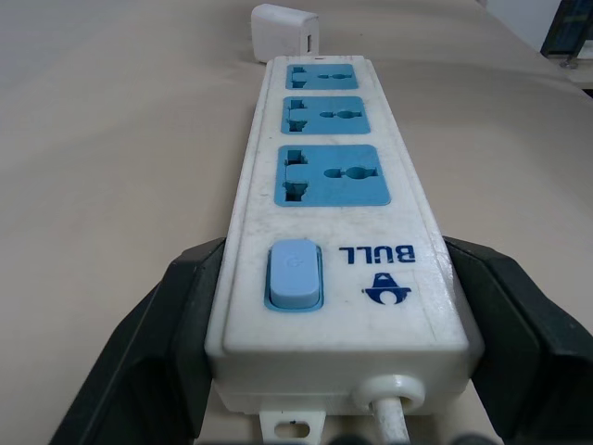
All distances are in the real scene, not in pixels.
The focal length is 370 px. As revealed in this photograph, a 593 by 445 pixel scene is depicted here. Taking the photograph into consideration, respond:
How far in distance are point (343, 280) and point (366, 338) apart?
14 mm

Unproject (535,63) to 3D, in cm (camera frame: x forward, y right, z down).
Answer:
(26.3, 17.4, -11.8)

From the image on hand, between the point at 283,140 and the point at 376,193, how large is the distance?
4.4cm

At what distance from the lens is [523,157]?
17.8 centimetres

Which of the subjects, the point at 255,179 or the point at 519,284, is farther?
the point at 255,179

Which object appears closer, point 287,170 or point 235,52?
point 287,170

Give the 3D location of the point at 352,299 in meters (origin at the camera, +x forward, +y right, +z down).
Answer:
(0.076, 0.012, 0.016)

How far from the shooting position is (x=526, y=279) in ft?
0.227

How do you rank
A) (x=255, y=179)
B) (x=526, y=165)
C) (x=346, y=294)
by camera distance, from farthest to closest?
(x=526, y=165) > (x=255, y=179) > (x=346, y=294)

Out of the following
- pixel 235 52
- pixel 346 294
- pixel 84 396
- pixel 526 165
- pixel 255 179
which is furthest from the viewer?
pixel 235 52

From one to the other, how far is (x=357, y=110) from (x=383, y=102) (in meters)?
0.016

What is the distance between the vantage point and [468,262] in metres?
0.080

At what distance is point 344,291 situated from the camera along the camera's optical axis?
3.08 inches

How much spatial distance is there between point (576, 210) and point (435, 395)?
0.389ft

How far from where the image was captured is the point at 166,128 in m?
0.202

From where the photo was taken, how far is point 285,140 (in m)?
0.130

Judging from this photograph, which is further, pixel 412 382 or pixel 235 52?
pixel 235 52

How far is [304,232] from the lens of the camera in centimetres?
9.2

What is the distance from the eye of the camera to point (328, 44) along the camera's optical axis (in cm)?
29.6

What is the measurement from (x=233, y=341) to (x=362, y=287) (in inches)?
1.14

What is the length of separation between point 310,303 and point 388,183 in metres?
0.050

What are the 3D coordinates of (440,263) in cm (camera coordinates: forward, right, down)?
(8.3, 3.3, 0.9)

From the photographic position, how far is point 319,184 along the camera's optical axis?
10.8 centimetres
